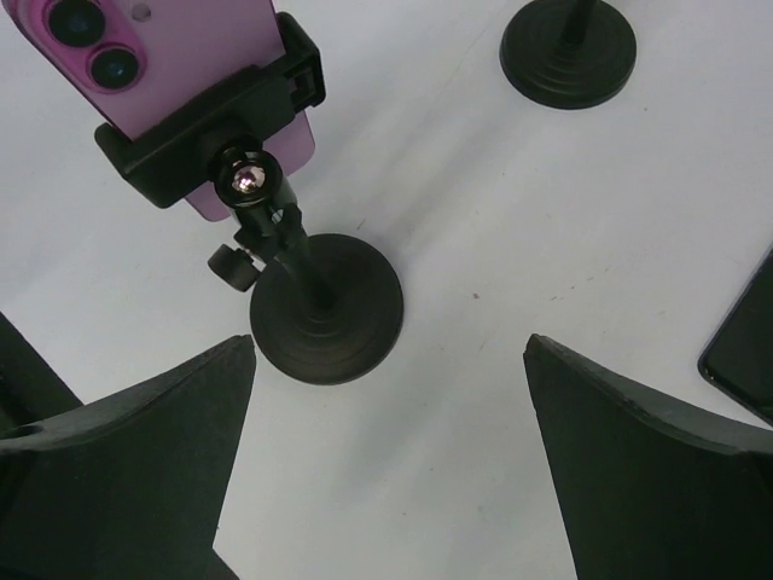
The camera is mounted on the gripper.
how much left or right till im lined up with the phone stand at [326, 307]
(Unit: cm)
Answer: 4.5 cm left
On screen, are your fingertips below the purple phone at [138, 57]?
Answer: yes
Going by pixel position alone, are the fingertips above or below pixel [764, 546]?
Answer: above
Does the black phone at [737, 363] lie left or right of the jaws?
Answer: right
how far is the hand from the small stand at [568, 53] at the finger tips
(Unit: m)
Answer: approximately 0.355 m
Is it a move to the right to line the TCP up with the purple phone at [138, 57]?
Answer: no
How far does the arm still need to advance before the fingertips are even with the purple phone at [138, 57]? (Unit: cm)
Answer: approximately 6.9 cm
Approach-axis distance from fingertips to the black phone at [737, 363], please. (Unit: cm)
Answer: approximately 8.2 cm
